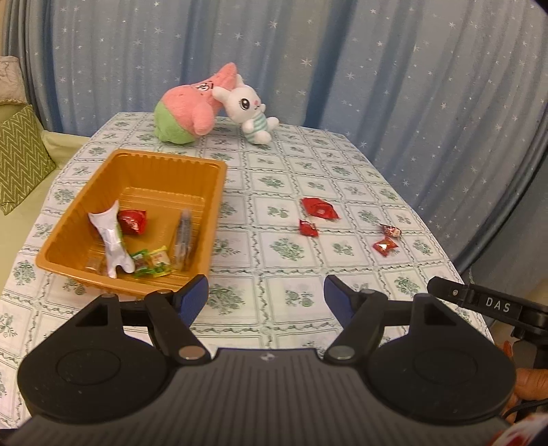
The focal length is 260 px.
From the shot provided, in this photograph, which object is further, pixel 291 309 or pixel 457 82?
pixel 457 82

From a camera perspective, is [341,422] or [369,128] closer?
[341,422]

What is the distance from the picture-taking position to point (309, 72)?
2.304 feet

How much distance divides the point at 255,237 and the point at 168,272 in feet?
0.480

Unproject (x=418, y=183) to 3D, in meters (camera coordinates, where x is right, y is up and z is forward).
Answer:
(0.635, 0.140, 0.934)

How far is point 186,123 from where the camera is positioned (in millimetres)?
511

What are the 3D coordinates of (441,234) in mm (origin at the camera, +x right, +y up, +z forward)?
(946, -92, 1144)

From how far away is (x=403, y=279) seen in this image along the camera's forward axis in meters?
0.385

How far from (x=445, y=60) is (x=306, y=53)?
20.99 inches

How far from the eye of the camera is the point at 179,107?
503mm

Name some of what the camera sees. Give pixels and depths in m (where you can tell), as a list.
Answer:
- long dark packet (185, 241): 0.308 m
- desk (274, 260): 0.369 m
- white rabbit plush (248, 110): 0.570 m
- green zigzag cushion (20, 153)
- red candy (385, 246): 0.425 m
- white wrapper (112, 241): 0.292 m

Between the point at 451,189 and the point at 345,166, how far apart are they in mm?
798

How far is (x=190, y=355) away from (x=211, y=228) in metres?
0.253

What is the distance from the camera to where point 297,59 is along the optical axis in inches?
27.06

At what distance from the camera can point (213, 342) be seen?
0.849ft

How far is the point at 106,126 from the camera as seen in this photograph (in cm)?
59.0

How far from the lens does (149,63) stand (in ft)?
2.481

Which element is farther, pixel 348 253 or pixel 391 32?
pixel 391 32
